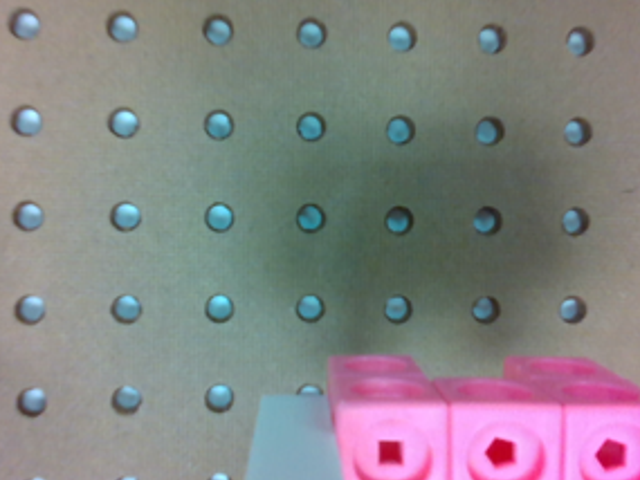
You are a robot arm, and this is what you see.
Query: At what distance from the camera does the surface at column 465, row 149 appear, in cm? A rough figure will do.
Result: 19 centimeters
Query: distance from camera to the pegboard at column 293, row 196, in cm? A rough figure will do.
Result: 19 centimeters
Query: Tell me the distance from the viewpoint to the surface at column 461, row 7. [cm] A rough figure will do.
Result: 19 centimeters
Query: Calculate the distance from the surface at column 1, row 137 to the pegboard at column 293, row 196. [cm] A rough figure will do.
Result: 8 centimeters
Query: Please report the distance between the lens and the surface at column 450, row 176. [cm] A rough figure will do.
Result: 19 centimeters
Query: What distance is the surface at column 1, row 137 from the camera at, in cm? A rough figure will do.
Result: 18 centimeters
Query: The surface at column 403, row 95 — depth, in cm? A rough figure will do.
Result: 19 centimeters
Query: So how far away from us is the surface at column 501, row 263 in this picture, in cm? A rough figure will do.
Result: 20 centimeters
